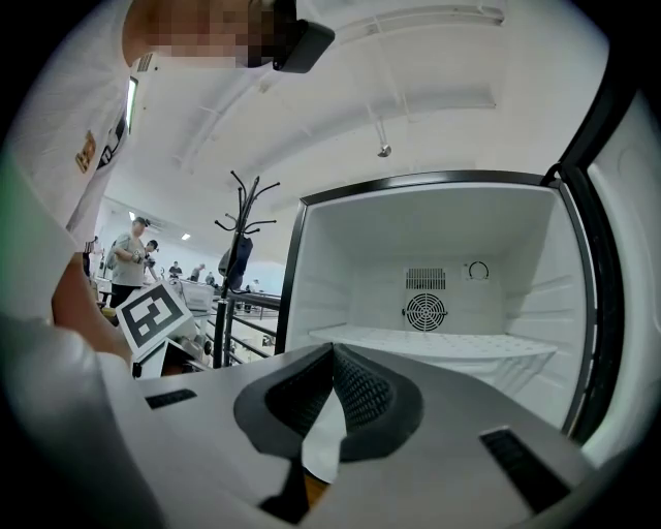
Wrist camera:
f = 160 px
Of the small fridge at 444,268 and the coat stand at 237,249, the more remote from the camera is the coat stand.
Looking through the camera, the spot at 343,300 is about 393mm away.
The spot at 469,252 sits 310mm from the camera.
The camera sees the spot at 230,162 at a depth of 3118mm.
From where the picture was taken, the round fan grille at 423,310 is about 348mm away.
The z-distance from the camera to the spot at 252,159 is 3103mm.
